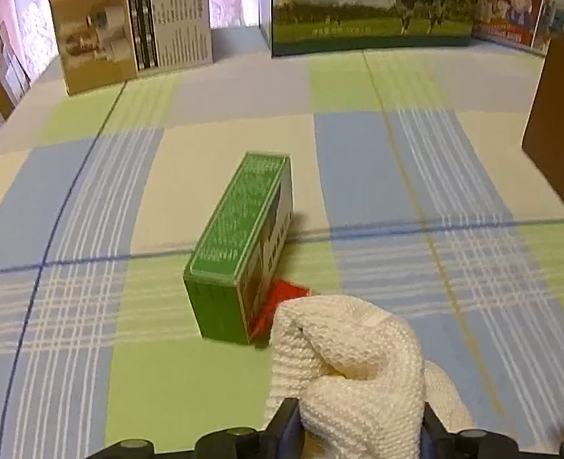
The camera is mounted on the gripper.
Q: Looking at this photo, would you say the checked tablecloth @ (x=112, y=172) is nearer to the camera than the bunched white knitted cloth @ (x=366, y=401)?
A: No
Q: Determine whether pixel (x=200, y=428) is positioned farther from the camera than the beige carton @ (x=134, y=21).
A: No
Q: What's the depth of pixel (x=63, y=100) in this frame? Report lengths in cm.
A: 51.8cm
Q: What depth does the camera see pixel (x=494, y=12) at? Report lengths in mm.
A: 590mm
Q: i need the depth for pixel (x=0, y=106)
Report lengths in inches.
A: 35.6in
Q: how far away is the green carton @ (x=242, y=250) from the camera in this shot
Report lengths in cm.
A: 25.3cm
